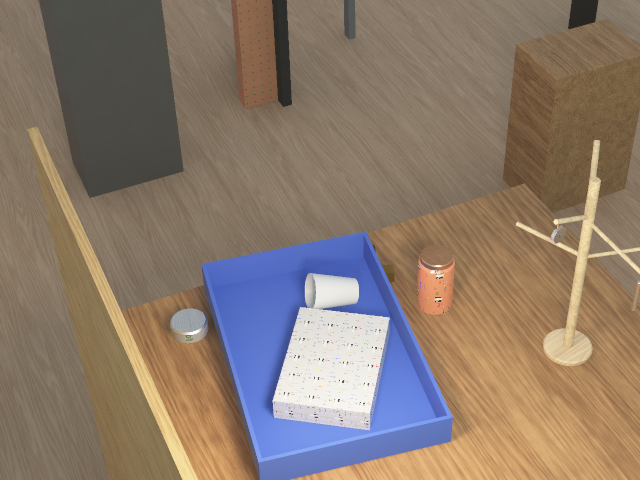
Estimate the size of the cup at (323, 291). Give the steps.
True size: about 12.8 cm
Edges: (304, 291), (358, 291)
Size in pixels = 358 - 304 = 54 px
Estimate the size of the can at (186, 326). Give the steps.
True size: about 8.3 cm
Edges: (170, 326), (207, 326)
Size in pixels = 207 - 170 = 37 px
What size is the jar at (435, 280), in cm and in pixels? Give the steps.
True size: about 16.3 cm
Edges: (434, 314), (437, 245)
Size in pixels = sqrt((437 - 434)^2 + (314 - 245)^2) = 69 px
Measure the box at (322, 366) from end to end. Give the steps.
True size: about 20.8 cm
Edges: (284, 361), (380, 374)
Size in pixels = sqrt((380 - 284)^2 + (374 - 361)^2) = 97 px
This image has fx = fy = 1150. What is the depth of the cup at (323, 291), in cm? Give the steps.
Distance = focal length * true size / size in pixels = 1150 * 12.8 / 54 = 272.6 cm
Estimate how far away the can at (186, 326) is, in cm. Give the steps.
Distance = focal length * true size / size in pixels = 1150 * 8.3 / 37 = 258.0 cm
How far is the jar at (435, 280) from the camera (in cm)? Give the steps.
Distance = focal length * true size / size in pixels = 1150 * 16.3 / 69 = 271.7 cm
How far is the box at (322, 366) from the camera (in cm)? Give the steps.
Distance = focal length * true size / size in pixels = 1150 * 20.8 / 97 = 246.6 cm
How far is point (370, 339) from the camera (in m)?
2.498
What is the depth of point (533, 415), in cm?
240.4
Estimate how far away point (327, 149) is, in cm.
439.4
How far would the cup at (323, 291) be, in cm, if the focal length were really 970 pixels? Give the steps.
Distance = focal length * true size / size in pixels = 970 * 12.8 / 54 = 229.9 cm
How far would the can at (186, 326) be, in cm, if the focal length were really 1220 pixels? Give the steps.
Distance = focal length * true size / size in pixels = 1220 * 8.3 / 37 = 273.7 cm
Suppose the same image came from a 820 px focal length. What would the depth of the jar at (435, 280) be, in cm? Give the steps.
Distance = focal length * true size / size in pixels = 820 * 16.3 / 69 = 193.7 cm
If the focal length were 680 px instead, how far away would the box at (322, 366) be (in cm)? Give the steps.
Distance = focal length * true size / size in pixels = 680 * 20.8 / 97 = 145.8 cm
